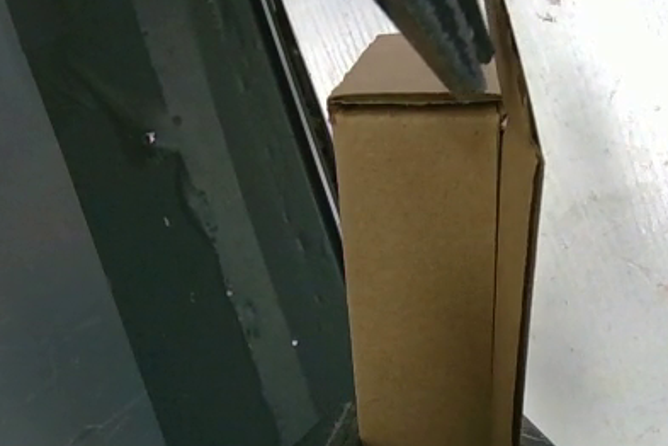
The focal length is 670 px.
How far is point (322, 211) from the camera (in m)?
0.33
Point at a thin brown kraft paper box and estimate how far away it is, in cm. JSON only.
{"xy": [437, 167], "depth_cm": 9.3}
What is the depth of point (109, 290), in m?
0.37
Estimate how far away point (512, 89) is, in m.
0.09
